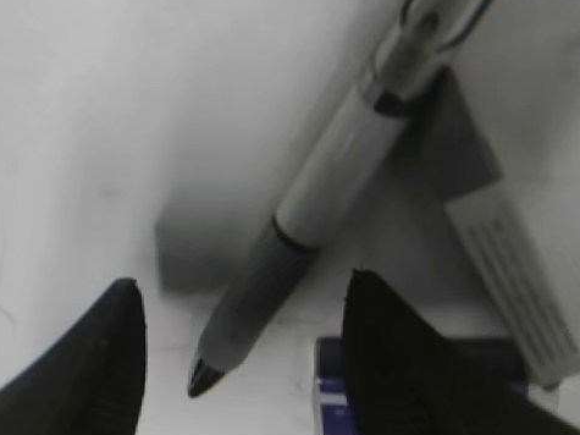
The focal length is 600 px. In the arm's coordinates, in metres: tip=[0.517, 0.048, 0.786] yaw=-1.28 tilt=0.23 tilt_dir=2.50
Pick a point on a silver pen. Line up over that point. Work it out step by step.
Silver pen: at (346, 159)
Going straight down, the gripper lands at: (249, 300)
Offset right in the image ≈ 0.018 m
Offset up in the image ≈ 0.034 m
Image right, in the arm's axes = (cos(yaw), sin(yaw)) = (cos(-1.28), sin(-1.28)) = (0.287, -0.958)
Image up, in the arm's axes = (-sin(yaw), cos(yaw)) = (0.958, 0.287)
Move = offset right × image right + offset up × image up = 0.018 × (0.287, -0.958) + 0.034 × (0.958, 0.287) = (0.038, -0.007) m
Goal = tip + move = (0.517, 0.048) + (0.038, -0.007) = (0.555, 0.041) m
Length of the move = √(0.038² + (-0.007)²) = 0.039 m
Lined up before the move (within 0.02 m)? 0.039 ≥ 0.02, so no
